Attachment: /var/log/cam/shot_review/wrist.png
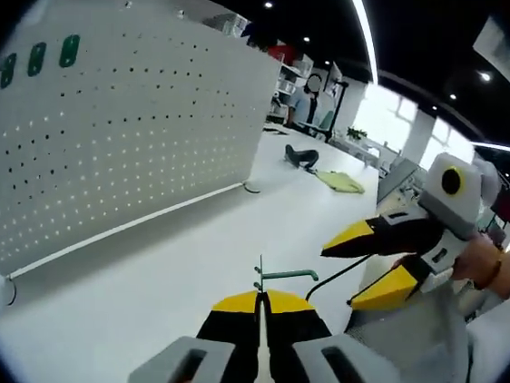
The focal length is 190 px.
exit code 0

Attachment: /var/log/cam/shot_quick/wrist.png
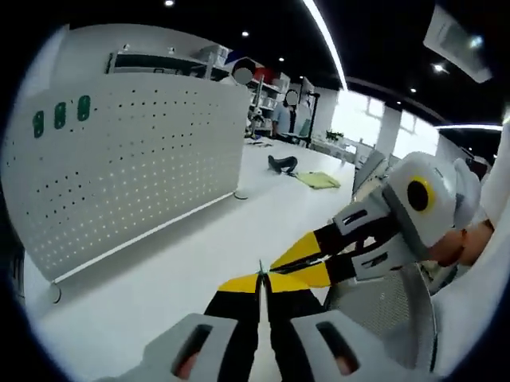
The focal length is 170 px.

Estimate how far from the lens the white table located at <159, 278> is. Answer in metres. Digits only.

0.261

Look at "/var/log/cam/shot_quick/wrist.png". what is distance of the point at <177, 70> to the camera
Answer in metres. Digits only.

2.031

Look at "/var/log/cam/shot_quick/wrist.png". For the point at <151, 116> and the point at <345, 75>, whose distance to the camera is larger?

point at <345, 75>

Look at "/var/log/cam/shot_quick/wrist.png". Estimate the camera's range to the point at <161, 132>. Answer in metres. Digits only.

0.299

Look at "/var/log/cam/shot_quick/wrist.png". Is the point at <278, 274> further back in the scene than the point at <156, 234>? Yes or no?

no

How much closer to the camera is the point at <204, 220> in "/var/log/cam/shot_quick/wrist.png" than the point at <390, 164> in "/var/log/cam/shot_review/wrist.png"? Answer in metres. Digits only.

3.882

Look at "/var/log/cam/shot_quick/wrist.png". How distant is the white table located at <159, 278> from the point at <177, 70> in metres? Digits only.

3.134

